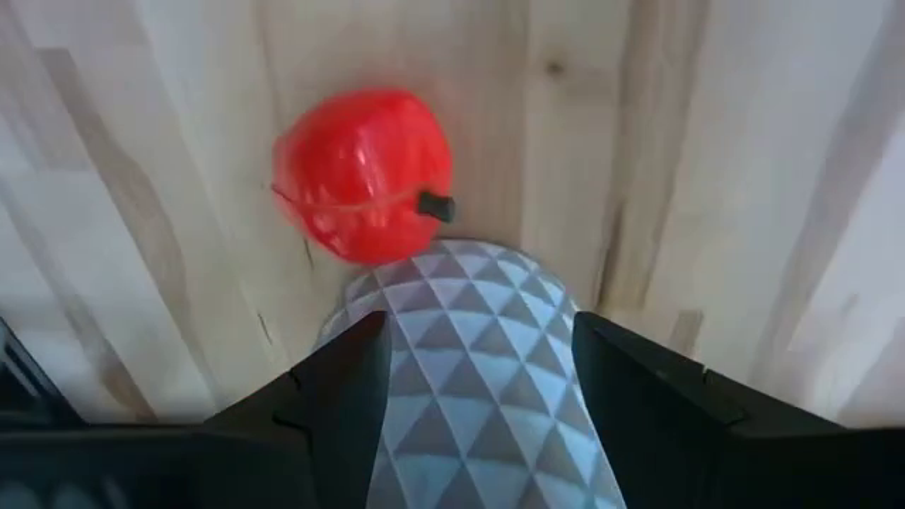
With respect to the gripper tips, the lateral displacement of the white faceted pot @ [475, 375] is 4 mm to the left.
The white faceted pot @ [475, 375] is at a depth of 130 mm.
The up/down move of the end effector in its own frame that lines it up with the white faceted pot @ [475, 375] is 22 mm down.
